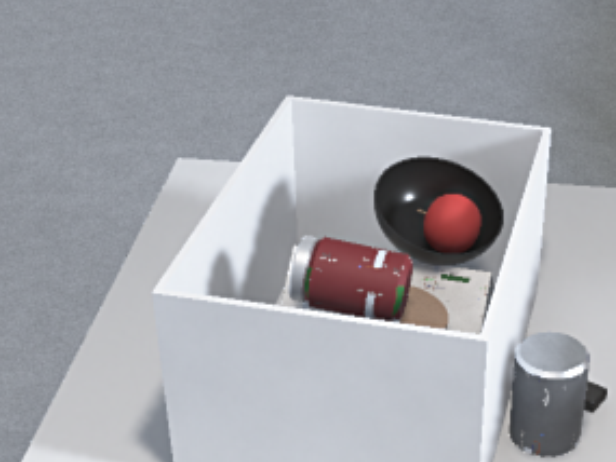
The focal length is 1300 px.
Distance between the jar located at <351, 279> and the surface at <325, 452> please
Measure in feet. 0.5 ft.
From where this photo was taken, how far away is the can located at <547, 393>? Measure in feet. 4.1 ft.
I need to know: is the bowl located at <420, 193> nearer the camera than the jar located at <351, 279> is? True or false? False.
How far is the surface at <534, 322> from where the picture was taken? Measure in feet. 4.9 ft.
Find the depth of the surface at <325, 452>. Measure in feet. 4.0 ft.
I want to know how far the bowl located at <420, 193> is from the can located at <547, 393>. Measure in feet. 0.9 ft.
